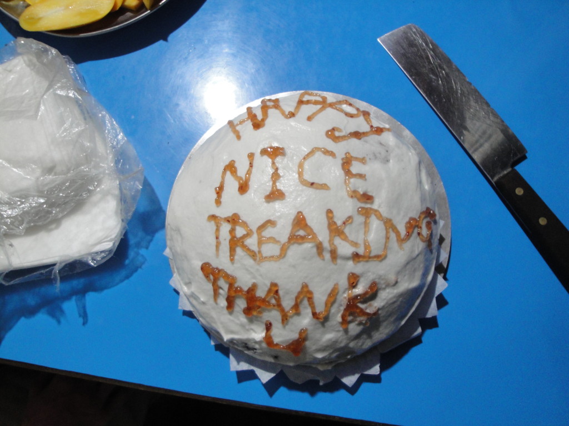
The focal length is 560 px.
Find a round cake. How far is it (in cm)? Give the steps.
Location: (303, 230)
Opposite edges: (218, 339), (387, 116)
Apparent size = √((387 - 218)² + (339 - 116)²) = 280 px
Actual size ≈ 25.0 cm
Depth = focal length · actual size / apparent size = 560 · 25.0 / 280 = 50.0 cm
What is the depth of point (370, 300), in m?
0.496
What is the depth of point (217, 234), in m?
0.499
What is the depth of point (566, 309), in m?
0.607
